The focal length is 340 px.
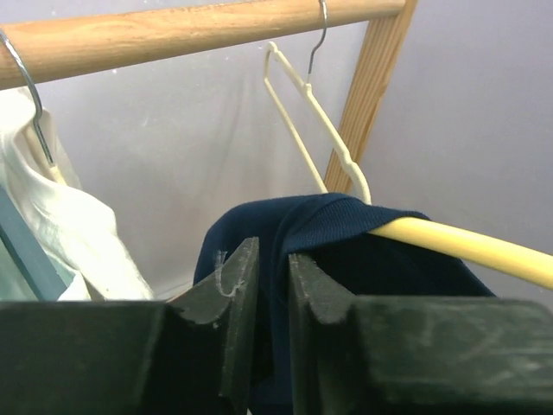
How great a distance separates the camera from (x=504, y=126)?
49.8cm

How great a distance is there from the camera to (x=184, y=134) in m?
0.535

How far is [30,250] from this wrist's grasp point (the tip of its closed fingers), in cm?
12.7

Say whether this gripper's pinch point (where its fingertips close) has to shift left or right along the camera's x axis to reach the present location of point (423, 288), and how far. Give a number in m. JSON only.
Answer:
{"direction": "right", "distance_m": 0.062}

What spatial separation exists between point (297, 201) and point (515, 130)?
1.612ft

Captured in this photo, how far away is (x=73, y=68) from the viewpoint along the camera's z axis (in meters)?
0.177

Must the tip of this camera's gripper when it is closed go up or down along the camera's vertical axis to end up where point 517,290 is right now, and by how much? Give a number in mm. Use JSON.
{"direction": "down", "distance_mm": 119}

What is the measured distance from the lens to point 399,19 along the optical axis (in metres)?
0.384

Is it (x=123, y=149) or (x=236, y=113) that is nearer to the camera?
(x=123, y=149)

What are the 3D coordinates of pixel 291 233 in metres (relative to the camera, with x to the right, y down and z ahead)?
(0.006, 0.010, 0.139)

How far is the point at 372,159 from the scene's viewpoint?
73.3 centimetres

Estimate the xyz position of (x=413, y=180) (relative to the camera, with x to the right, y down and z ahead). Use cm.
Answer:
(26.8, -5.6, 66.2)

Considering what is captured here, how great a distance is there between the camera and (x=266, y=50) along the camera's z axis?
51.9 cm

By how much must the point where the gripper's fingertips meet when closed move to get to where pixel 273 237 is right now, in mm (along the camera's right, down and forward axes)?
(1, -4, 9)

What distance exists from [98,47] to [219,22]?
0.082m

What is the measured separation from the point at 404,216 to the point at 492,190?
1.701 feet

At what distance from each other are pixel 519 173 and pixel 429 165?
0.151 m

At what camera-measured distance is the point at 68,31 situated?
0.169 meters

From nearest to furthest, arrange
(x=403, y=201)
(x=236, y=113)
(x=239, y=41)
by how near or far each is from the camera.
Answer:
1. (x=239, y=41)
2. (x=236, y=113)
3. (x=403, y=201)

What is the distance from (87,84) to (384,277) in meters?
0.437

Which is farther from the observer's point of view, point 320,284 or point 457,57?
point 457,57

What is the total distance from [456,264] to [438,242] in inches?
0.95

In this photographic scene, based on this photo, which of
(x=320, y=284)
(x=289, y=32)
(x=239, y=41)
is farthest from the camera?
(x=289, y=32)

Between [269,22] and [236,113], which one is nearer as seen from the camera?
[269,22]

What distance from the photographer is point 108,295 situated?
0.166 metres

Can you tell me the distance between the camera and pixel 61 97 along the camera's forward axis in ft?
1.352

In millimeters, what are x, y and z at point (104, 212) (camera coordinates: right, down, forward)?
(-100, 2, 194)
